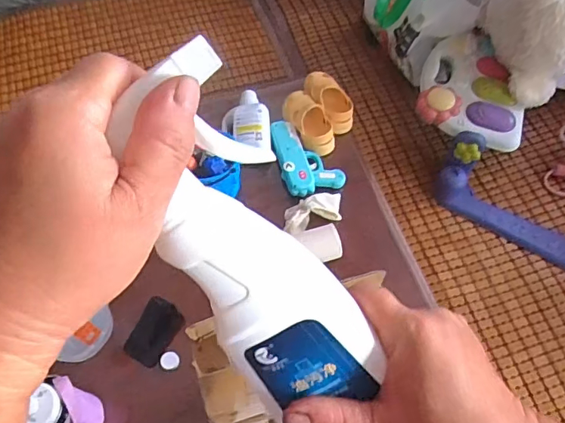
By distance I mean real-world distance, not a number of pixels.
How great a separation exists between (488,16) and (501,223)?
1.518ft

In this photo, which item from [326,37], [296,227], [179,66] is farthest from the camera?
[326,37]

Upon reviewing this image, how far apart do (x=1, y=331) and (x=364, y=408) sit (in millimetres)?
180

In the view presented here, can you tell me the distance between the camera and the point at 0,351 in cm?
16.1

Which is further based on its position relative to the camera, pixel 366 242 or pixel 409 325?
pixel 366 242

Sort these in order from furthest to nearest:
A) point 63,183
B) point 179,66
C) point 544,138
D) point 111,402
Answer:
point 544,138, point 111,402, point 179,66, point 63,183

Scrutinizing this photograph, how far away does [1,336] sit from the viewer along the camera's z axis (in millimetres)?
161

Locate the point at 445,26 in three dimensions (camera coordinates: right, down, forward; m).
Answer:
(0.386, -0.441, 1.156)

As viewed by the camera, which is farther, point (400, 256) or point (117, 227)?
point (400, 256)

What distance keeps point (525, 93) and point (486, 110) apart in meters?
0.110

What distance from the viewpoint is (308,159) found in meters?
1.049

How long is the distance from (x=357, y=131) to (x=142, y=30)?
2.226ft

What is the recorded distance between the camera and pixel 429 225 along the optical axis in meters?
1.057

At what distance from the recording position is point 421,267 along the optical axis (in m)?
1.018

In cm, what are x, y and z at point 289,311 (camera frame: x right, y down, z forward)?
(0.3, 4.9, 23.6)

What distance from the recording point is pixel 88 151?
6.70 inches

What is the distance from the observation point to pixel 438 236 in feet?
3.439

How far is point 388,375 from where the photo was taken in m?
0.259

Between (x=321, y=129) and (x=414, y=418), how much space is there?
33.97 inches

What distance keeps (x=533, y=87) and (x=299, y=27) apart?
0.653 metres

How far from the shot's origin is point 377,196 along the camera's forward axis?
3.399 feet

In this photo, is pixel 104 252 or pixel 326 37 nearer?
pixel 104 252

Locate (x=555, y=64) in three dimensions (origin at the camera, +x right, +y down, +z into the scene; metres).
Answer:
(0.572, -0.308, 1.020)
